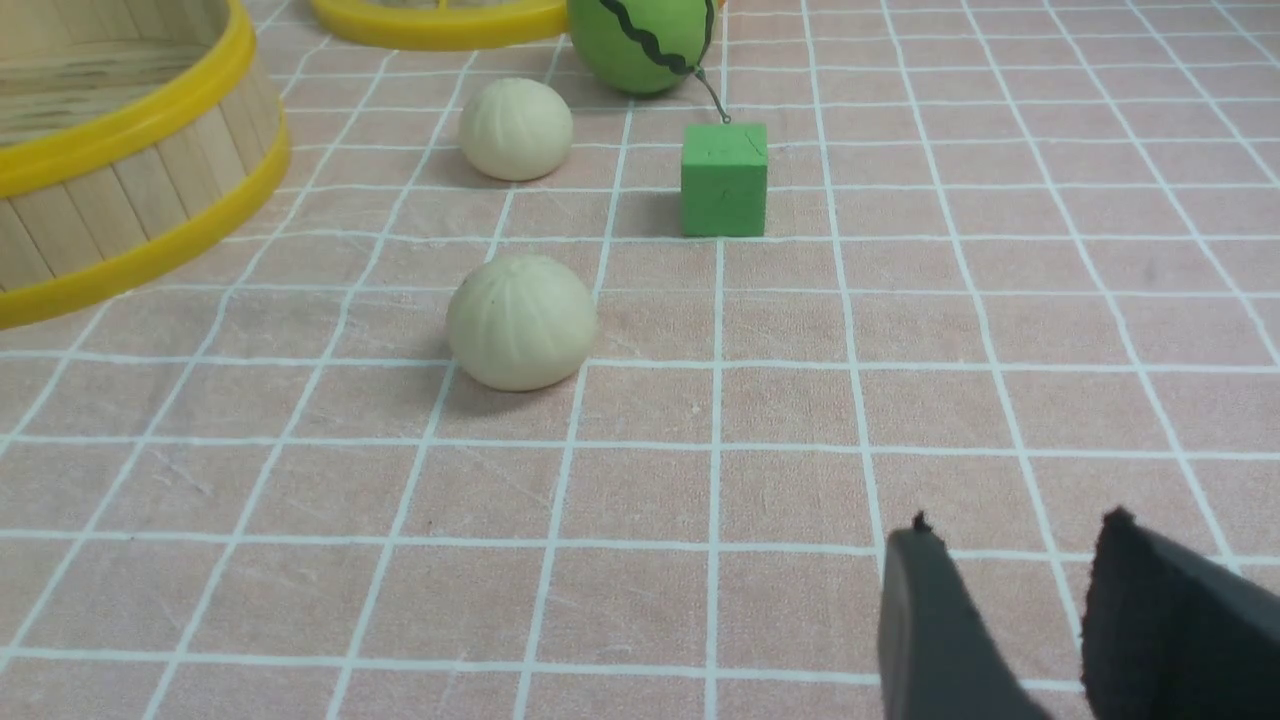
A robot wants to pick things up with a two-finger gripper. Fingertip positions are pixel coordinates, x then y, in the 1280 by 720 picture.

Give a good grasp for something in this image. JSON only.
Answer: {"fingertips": [[660, 197], [789, 198]]}

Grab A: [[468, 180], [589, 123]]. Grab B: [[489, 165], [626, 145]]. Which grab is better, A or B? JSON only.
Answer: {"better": "A", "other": "finger_hits_object"}

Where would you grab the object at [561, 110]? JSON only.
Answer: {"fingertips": [[438, 162], [594, 125]]}

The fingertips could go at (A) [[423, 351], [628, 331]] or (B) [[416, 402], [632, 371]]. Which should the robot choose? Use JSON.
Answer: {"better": "A", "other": "slips"}

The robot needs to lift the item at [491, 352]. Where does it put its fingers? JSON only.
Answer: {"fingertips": [[420, 373], [628, 317]]}

